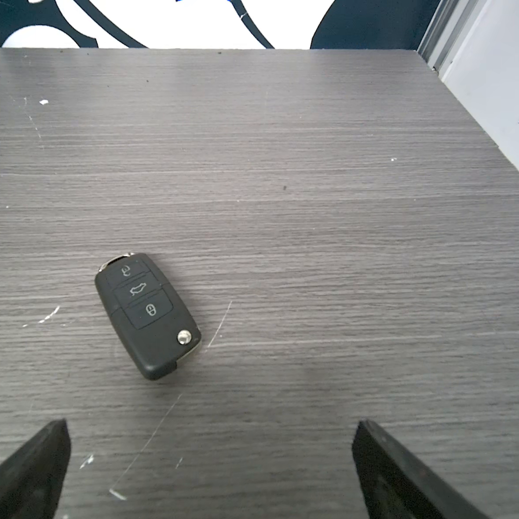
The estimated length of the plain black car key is 7 cm.
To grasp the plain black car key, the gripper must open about 3 cm.
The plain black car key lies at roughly 15 cm from the camera.
